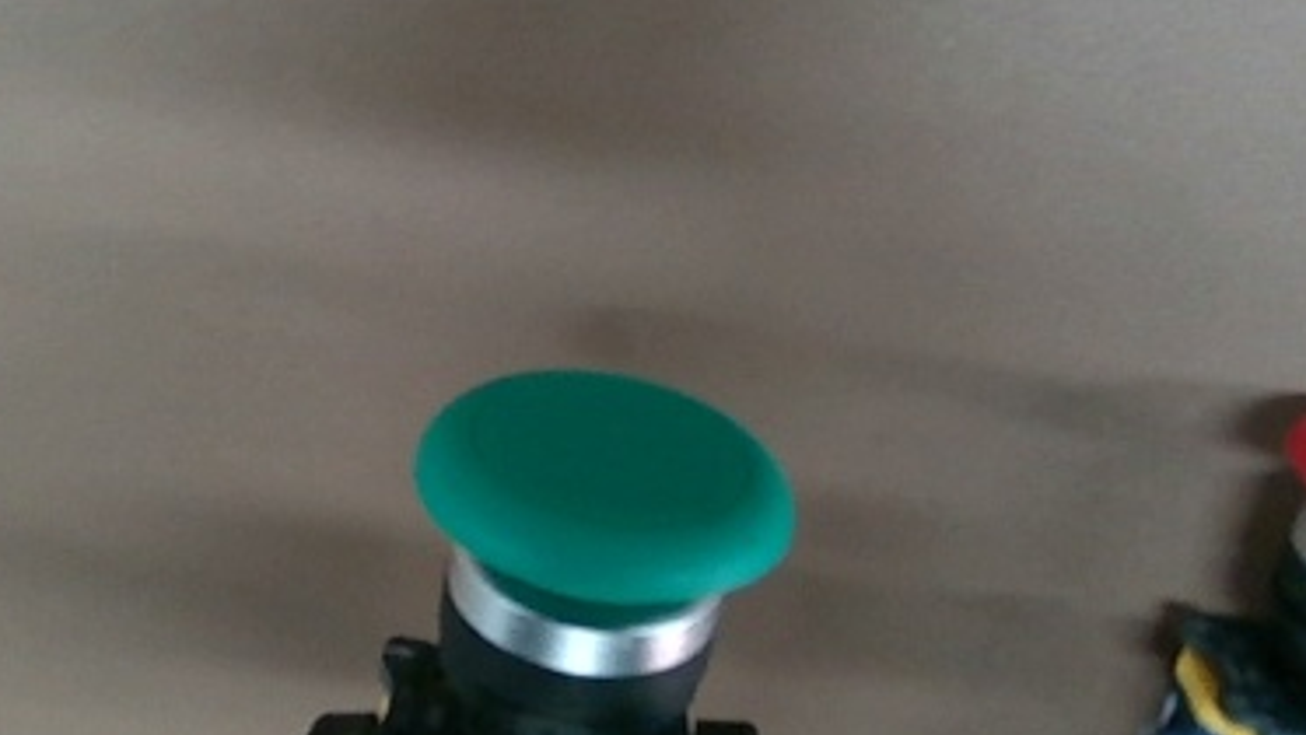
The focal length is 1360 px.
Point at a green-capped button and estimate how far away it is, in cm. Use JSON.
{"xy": [610, 495], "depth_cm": 13.2}
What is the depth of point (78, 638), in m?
0.220
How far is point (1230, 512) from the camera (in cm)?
20.0
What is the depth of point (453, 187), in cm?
19.3
